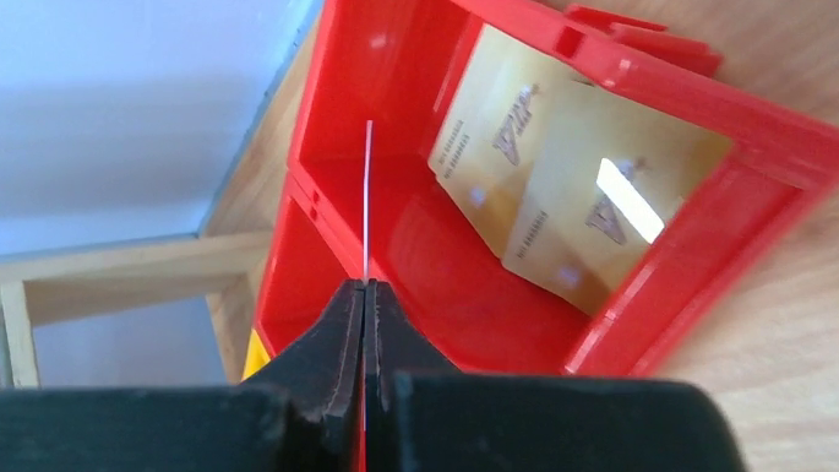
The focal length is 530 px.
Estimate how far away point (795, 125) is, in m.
0.125
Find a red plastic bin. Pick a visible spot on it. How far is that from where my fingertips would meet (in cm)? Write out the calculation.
Where the fingertips would meet: at (342, 298), depth ≈ 14.9 cm
Red plastic bin: at (647, 66), depth ≈ 12.4 cm
Forward = object depth − fingertip depth = 12.4 − 14.9 = -2.5 cm
Right of the fingertips ≈ 7.4 cm
Down from the fingertips ≈ -5.8 cm
Distance = √(forward² + right² + down²) = √((-2.5)² + 7.4² + (-5.8)²) = 9.7 cm
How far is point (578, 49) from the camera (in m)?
0.133
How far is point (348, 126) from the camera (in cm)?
26.3
